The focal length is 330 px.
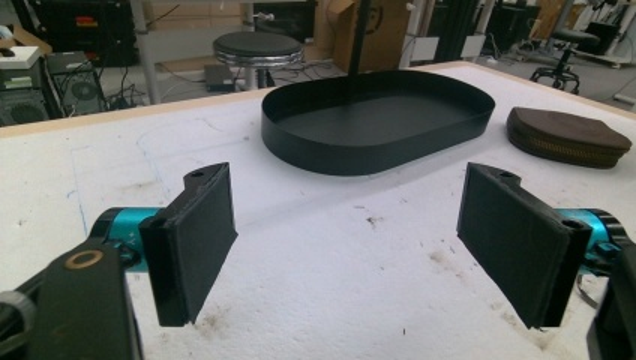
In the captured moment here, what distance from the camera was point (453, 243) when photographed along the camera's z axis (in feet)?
0.743

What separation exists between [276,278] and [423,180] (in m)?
0.163

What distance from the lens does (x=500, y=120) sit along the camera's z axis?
16.51 inches

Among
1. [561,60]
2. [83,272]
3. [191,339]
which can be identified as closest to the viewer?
[83,272]

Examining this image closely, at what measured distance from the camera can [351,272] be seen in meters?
0.199

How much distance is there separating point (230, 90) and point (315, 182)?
2.023 metres

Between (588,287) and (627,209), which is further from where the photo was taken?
(627,209)

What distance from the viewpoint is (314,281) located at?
0.191 m

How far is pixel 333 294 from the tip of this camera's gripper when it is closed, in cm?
9.2

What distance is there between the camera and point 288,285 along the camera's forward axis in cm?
18.7

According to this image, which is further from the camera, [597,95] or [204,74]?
[597,95]

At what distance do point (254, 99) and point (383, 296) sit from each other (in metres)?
0.300

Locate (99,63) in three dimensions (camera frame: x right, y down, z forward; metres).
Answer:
(-1.517, -0.809, 2.242)

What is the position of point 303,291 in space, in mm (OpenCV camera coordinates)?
(-8, 63, 185)

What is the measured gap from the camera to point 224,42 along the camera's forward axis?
1088 mm

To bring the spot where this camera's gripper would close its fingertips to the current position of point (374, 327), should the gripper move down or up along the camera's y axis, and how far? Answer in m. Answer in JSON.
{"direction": "down", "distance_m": 0.070}

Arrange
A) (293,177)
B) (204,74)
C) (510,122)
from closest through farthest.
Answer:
(293,177)
(510,122)
(204,74)

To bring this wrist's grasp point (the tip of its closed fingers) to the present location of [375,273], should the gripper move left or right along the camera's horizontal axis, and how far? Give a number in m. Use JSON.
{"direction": "right", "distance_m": 0.026}

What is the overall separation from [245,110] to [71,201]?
200 millimetres

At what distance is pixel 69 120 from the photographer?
0.326 m

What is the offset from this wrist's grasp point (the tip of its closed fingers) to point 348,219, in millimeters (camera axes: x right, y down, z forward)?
(13, 21, 124)

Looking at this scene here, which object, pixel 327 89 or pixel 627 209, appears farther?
pixel 327 89

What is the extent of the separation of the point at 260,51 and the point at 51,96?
860 millimetres

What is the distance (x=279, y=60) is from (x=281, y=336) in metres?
1.051

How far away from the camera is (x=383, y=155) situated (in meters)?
0.283

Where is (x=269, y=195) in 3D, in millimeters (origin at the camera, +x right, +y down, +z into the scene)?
(-38, 12, 253)

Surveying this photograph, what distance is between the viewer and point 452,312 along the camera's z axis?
182 mm
